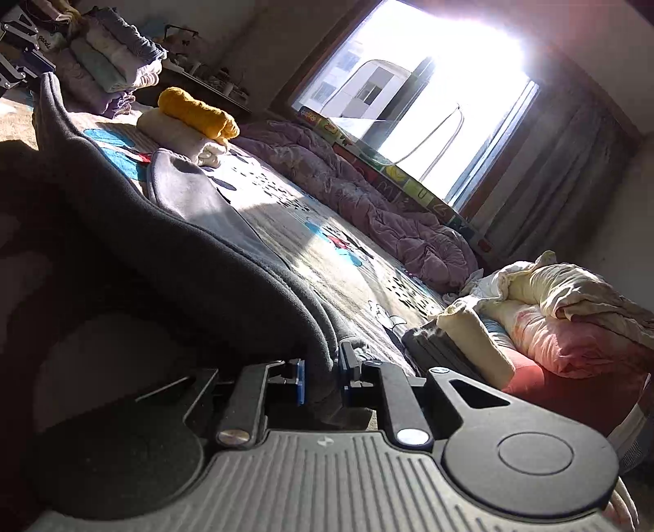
- Depth of the surface at (161, 368) from the viewer in centimetres?
= 16.5
- depth check: the surface at (373, 98) beyond the surface at (169, 185)?
= Yes
- The surface at (326, 100) from the surface at (307, 102), distance in centimetres?
= 13.5
- What is the direct line distance between the surface at (161, 368) and the surface at (102, 136) in centimetres?
= 46.2
- Which would the camera see as farther away: the surface at (326, 100) or the surface at (102, 136)?
= surface at (326, 100)
- Let me check the distance from the surface at (373, 98) to the surface at (116, 391). In centimetres, please.
= 208.9
- What is the distance between the camera and the surface at (116, 391) in centimetres?
= 12.9
